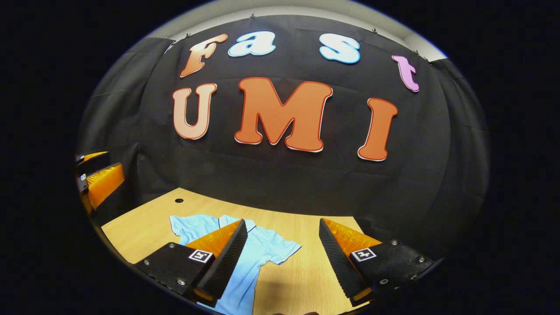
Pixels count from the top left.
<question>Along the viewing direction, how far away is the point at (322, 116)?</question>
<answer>49.9 cm.</answer>
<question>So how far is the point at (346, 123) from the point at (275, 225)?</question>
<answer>56.1 cm.</answer>
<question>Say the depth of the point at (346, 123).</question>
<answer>49.6 cm.</answer>
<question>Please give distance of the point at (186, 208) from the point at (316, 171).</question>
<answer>65.3 cm.</answer>
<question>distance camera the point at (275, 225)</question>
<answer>54.8 cm.</answer>
